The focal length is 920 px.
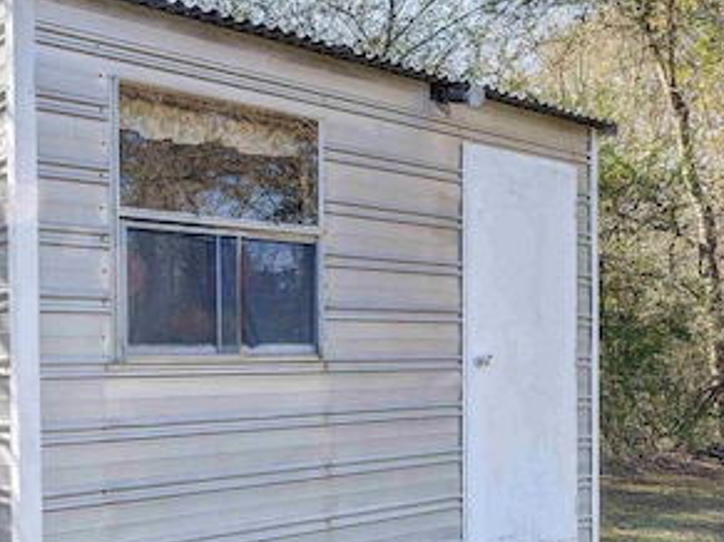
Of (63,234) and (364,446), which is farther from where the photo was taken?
(364,446)

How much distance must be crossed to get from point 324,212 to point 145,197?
865 millimetres

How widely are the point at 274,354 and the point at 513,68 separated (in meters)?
6.98

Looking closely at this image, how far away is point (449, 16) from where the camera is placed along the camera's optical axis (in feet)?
30.4

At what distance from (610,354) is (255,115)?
714 cm

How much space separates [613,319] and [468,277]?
580cm

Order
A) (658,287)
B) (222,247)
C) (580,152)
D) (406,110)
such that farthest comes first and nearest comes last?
(658,287), (580,152), (406,110), (222,247)

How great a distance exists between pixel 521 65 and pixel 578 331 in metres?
5.43

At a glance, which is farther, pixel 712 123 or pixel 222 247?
pixel 712 123

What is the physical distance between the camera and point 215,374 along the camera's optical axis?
11.6ft

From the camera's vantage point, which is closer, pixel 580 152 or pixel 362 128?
pixel 362 128

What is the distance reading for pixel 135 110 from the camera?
3.43 metres

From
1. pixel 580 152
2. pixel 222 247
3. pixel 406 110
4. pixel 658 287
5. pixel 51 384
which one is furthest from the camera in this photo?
pixel 658 287

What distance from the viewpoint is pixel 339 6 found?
29.6ft

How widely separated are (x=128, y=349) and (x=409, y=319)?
4.90 feet

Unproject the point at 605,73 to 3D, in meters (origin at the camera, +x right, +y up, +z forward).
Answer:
(2.69, 2.18, 10.91)

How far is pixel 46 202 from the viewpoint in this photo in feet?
10.3

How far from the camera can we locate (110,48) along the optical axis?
132 inches

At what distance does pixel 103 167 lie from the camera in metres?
3.28

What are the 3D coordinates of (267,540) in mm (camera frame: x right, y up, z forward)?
(-386, -1101, 3645)

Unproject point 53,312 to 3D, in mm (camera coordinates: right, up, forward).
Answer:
(-1066, -140, 3094)

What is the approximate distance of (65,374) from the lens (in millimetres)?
3098

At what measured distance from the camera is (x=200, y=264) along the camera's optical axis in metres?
3.55
